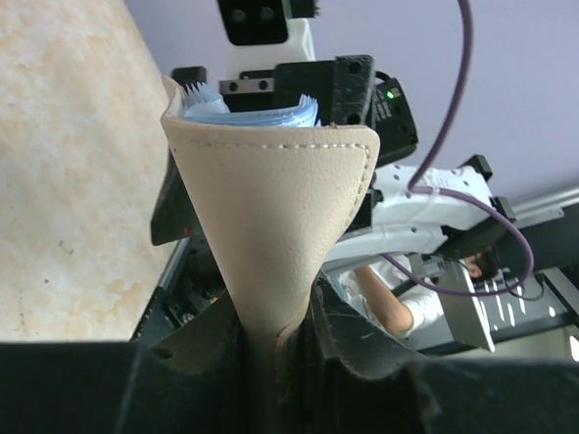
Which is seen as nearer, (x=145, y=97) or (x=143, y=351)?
(x=143, y=351)

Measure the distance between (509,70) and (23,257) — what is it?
73.9 centimetres

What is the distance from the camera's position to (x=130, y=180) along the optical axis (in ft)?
1.586

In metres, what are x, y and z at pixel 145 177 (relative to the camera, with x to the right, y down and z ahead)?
(-0.177, -0.048, 0.516)

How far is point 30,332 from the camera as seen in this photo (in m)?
0.290

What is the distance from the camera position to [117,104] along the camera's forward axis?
1.659ft

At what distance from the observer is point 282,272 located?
0.299 feet

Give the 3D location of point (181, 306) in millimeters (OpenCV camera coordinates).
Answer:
(-124, 102, 483)

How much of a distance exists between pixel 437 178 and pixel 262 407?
1.360 ft

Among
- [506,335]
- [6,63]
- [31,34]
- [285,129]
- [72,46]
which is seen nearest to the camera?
[285,129]

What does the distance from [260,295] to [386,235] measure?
0.439m

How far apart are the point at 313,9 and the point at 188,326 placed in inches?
9.13

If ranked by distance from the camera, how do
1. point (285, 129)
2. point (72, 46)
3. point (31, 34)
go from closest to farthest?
1. point (285, 129)
2. point (31, 34)
3. point (72, 46)

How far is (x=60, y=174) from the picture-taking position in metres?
0.371

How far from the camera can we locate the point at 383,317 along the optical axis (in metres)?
1.450

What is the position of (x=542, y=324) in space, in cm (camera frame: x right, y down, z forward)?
(292.9, 124.9, 492.5)

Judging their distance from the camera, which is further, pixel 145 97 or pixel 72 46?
pixel 145 97

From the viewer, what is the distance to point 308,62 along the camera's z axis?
0.253 m

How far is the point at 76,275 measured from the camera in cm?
35.1

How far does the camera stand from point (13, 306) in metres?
0.283

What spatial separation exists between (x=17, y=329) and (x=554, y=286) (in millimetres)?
5663

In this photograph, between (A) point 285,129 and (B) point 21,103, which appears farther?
(B) point 21,103

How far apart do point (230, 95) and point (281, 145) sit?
20.6 cm
